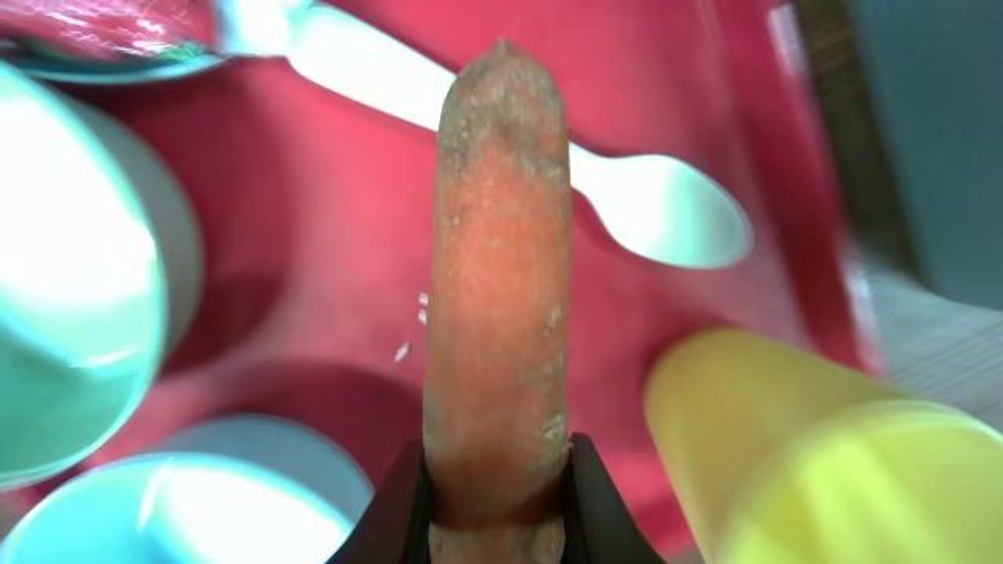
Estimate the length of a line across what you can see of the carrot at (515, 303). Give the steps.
Actual span ≈ 2.1 cm
Opposite edges: (431, 302), (567, 304)
Span in the image = sqrt((567 - 431)^2 + (304 - 302)^2) = 136 px
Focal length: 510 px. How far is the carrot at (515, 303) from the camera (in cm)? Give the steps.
Distance = focal length * actual span / span in the image = 510 * 2.1 / 136 = 7.9 cm
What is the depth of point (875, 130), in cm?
17.9
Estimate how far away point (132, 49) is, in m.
0.13
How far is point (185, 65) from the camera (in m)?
0.14
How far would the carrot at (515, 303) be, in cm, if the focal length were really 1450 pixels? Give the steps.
Distance = focal length * actual span / span in the image = 1450 * 2.1 / 136 = 22.4 cm
